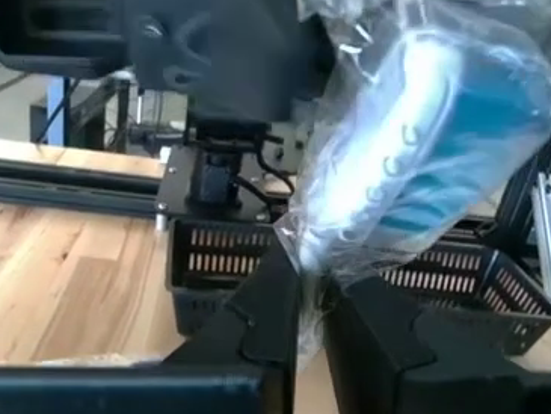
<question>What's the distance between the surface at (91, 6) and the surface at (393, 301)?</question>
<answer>0.113 meters</answer>
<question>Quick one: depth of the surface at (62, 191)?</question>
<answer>0.528 meters</answer>
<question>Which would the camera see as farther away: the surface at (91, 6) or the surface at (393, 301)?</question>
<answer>the surface at (91, 6)</answer>
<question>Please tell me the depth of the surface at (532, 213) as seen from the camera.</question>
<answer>0.570 meters</answer>
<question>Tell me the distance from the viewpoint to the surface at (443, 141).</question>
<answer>0.075 meters</answer>
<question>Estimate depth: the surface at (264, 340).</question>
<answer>0.065 meters</answer>
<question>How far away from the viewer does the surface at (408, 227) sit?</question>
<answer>0.086 meters</answer>
